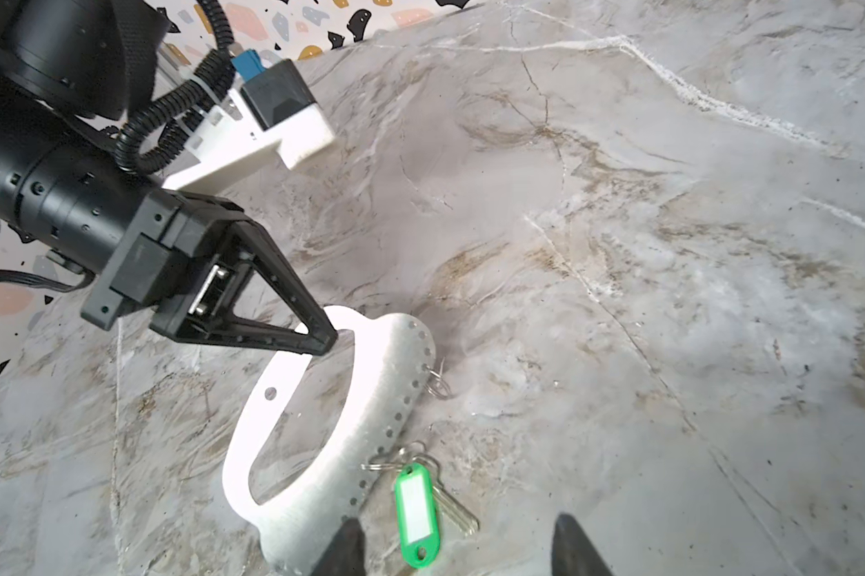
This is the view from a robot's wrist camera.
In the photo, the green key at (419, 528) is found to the left of the gripper.
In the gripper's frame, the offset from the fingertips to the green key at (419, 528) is 2.1 cm left, 13.0 cm down and 9.9 cm forward.
